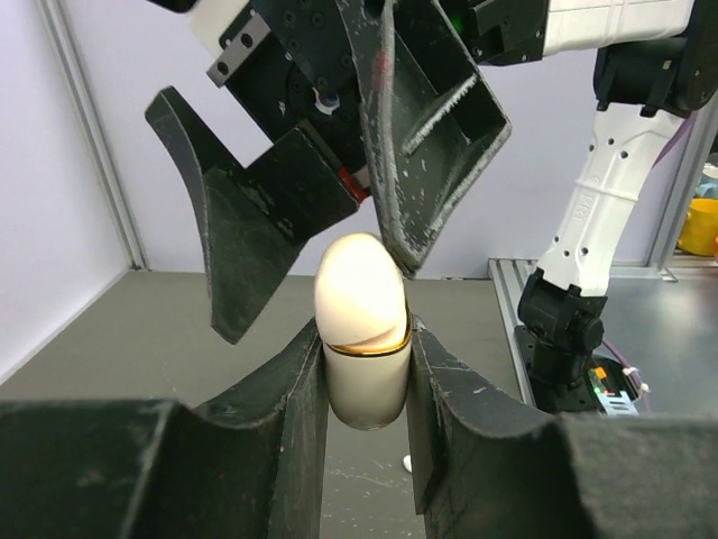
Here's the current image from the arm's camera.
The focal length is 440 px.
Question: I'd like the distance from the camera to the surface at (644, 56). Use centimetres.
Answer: 38.9 centimetres or so.

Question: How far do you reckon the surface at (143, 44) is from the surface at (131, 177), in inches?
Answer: Looks like 9.7 inches.

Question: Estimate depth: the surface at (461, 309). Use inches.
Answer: It's about 28.3 inches away.

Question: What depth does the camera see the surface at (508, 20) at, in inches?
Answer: Maybe 9.8 inches.

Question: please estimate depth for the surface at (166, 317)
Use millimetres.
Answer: Depth: 738 millimetres.

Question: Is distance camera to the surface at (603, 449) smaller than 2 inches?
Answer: Yes

